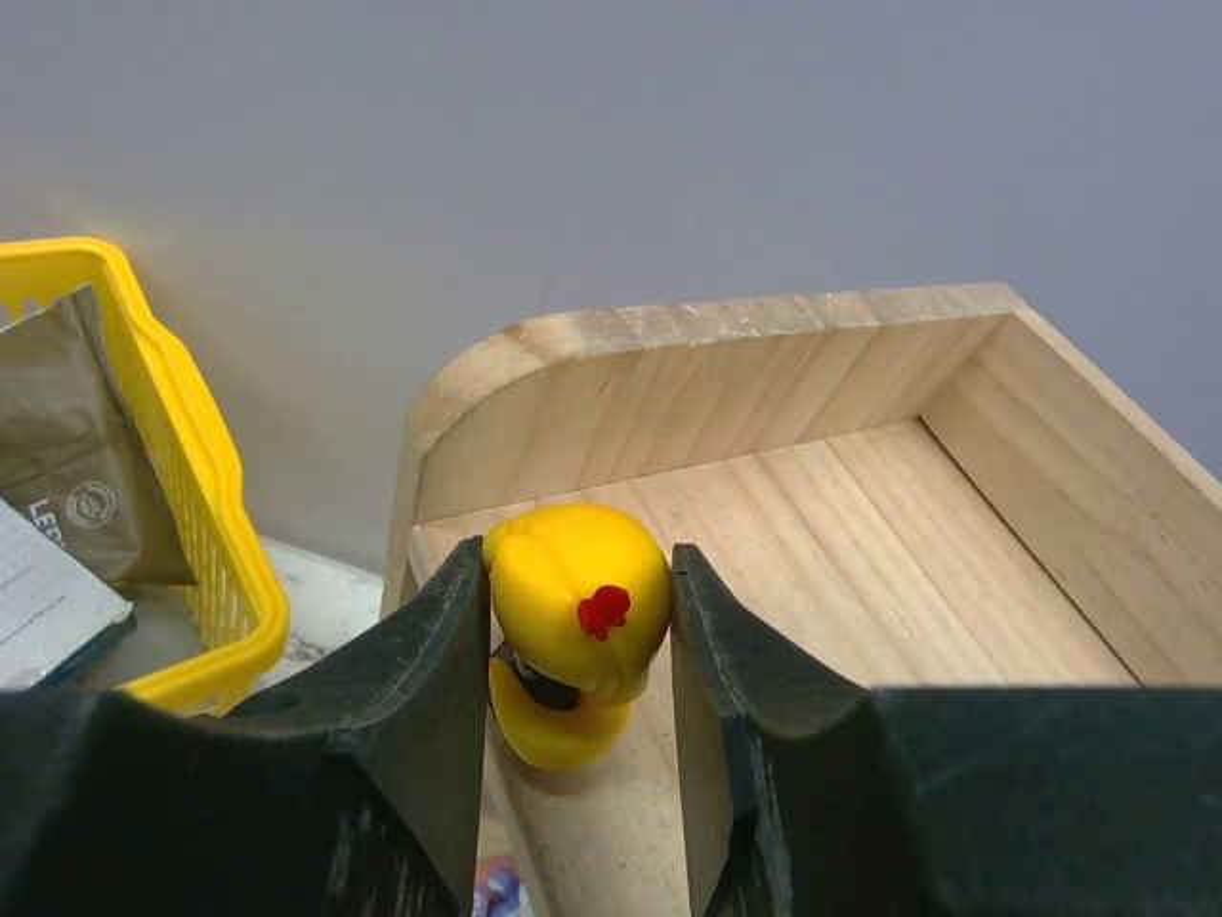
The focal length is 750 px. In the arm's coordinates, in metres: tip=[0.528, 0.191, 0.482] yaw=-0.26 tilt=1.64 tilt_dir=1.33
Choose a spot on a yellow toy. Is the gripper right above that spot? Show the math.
Yellow toy: pixel (579, 574)
Going straight down, the gripper lands at: (585, 561)
Error right in the picture ≈ -0.005 m
Error up in the picture ≈ -0.015 m
Picture right, in the arm's axes = (cos(yaw), sin(yaw)) = (cos(-0.26), sin(-0.26)) = (0.966, -0.257)
Picture up, in the arm's axes = (-sin(yaw), cos(yaw)) = (0.257, 0.966)
Move = error right · picture right + error up · picture up = -0.005 · (0.966, -0.257) + (-0.015) · (0.257, 0.966) = (-0.009, -0.013) m
New position = tip + move = (0.528, 0.191) + (-0.009, -0.013) = (0.519, 0.178) m
Distance to move = √((-0.009)² + (-0.013)²) = 0.016 m
Lined up (within 0.02 m)? 0.016 < 0.02, so yes
